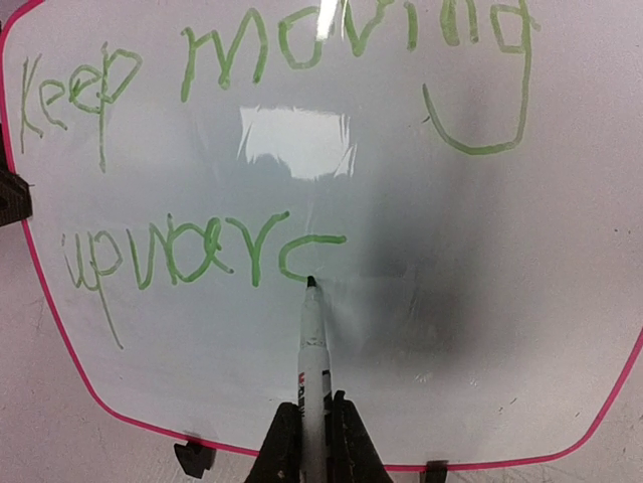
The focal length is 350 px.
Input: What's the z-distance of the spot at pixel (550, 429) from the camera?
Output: About 14.8cm.
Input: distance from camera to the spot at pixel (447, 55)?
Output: About 9.5cm.
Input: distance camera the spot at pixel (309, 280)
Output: About 13.5cm.
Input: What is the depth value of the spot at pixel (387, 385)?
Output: About 15.1cm.
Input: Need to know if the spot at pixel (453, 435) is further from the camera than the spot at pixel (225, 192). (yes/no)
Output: Yes.
